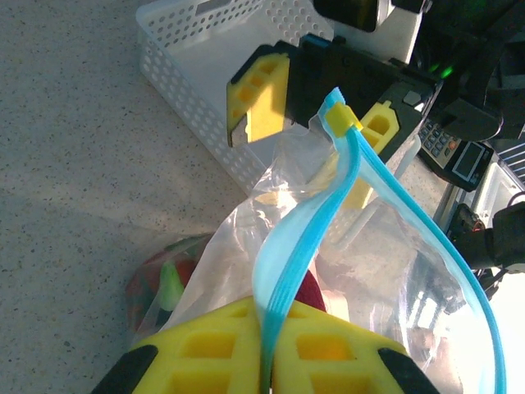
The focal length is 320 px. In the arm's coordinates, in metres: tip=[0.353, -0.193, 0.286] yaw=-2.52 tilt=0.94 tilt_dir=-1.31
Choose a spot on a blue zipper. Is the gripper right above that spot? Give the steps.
Blue zipper: pixel (283, 279)
Where the gripper would land: (155, 319)
Offset right in the image ≈ -0.011 m, after correcting for the viewing angle (in raw pixels, the point is right of the landing spot)
Offset up in the image ≈ 0.005 m
Image right, in the arm's axes = (cos(yaw), sin(yaw)) = (cos(-2.52), sin(-2.52)) = (-0.813, -0.582)
Image up, in the arm's axes = (-sin(yaw), cos(yaw)) = (0.582, -0.813)
Move = offset right × image right + offset up × image up = -0.011 × (-0.813, -0.582) + 0.005 × (0.582, -0.813) = (0.012, 0.002) m
Goal = tip + move = (0.353, -0.193) + (0.012, 0.002) = (0.365, -0.191) m
Distance to move = √(0.012² + 0.002²) = 0.012 m
Lined up (within 0.02 m)? 0.012 < 0.02, so yes
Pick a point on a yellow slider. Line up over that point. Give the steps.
Yellow slider: pixel (344, 121)
Where the gripper would land: (155, 319)
Offset right in the image ≈ 0.023 m
Offset up in the image ≈ 0.063 m
Image right, in the arm's axes = (cos(yaw), sin(yaw)) = (cos(-2.52), sin(-2.52)) = (-0.813, -0.582)
Image up, in the arm's axes = (-sin(yaw), cos(yaw)) = (0.582, -0.813)
Move = offset right × image right + offset up × image up = 0.023 × (-0.813, -0.582) + 0.063 × (0.582, -0.813) = (0.018, -0.065) m
Goal = tip + move = (0.353, -0.193) + (0.018, -0.065) = (0.371, -0.258) m
Distance to move = √(0.018² + (-0.065)²) = 0.067 m
Lined up already (within 0.02 m)? 0.067 ≥ 0.02, so no
